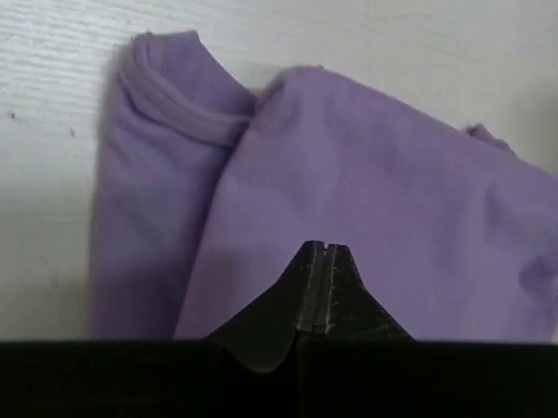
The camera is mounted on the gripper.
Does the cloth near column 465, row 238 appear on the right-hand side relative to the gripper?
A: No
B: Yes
B
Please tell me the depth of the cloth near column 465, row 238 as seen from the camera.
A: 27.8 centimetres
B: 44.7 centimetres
A
